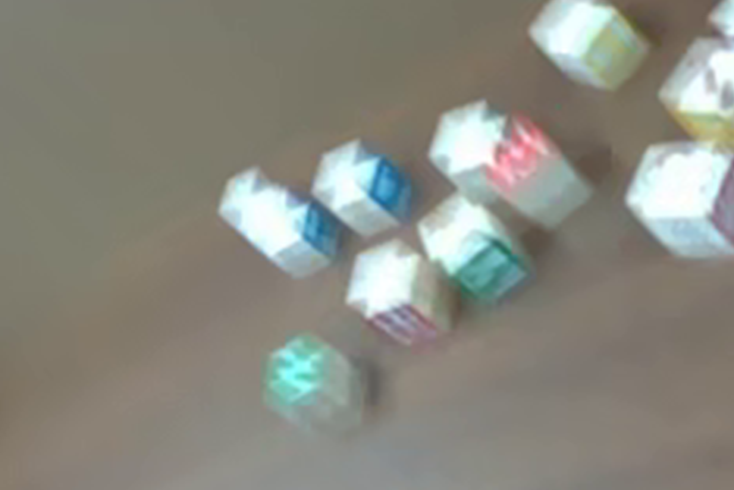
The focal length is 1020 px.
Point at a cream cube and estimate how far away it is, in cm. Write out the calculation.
Position in the image: (697, 199)
Opposite edges: (697, 146), (697, 255)
Size in pixels = 255 − 146 = 109 px
Real size ≈ 4.2 cm
Depth = focal length × real size / size in pixels = 1020 × 4.2 / 109 = 39.3 cm
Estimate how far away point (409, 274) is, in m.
0.482
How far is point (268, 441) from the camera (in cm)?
53.7
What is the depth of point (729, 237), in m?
0.376
